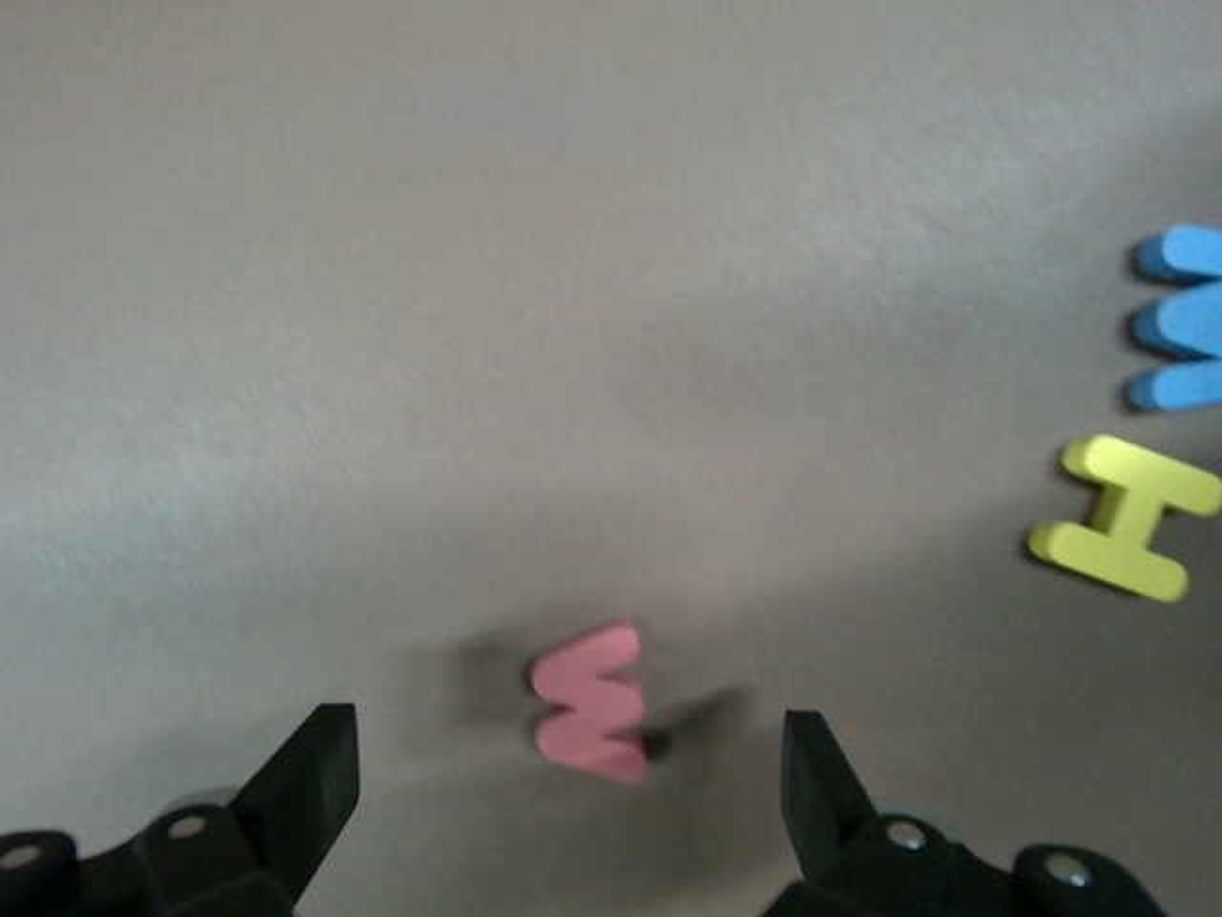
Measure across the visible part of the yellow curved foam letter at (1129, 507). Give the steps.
True size: about 3.0 cm
Edges: (1104, 580), (1150, 450)
Size in pixels = sqrt((1150 - 1104)^2 + (580 - 450)^2) = 138 px
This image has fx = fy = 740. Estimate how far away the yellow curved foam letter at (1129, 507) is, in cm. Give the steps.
Depth = focal length * true size / size in pixels = 740 * 3.0 / 138 = 16.1 cm
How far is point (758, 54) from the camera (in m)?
0.160
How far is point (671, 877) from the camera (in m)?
0.177
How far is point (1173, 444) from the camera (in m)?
0.166
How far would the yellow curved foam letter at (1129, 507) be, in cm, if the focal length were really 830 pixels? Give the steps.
Depth = focal length * true size / size in pixels = 830 * 3.0 / 138 = 18.0 cm
